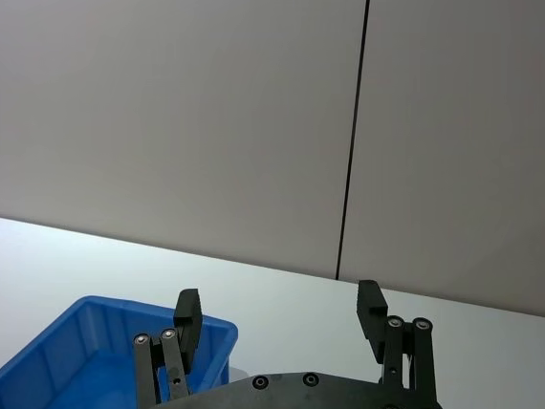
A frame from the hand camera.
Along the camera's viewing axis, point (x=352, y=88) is 46.4 cm out.
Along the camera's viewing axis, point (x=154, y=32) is 49.9 cm out.
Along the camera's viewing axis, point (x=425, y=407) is 10.4 cm out.
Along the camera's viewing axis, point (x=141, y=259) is 58.9 cm out.
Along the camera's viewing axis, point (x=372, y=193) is 50.8 cm out.
